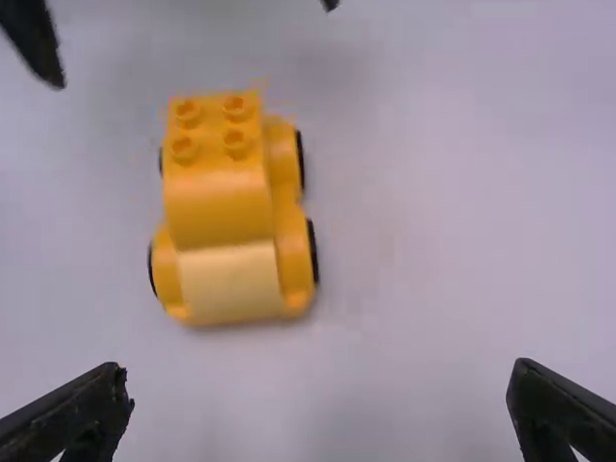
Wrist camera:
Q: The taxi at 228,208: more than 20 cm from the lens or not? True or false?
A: False
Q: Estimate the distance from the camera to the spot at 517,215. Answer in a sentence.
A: The camera is separated from the spot at 517,215 by 18.0 cm.
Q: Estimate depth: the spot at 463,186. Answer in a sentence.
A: Along the camera's viewing axis, the spot at 463,186 is 19.0 cm out.
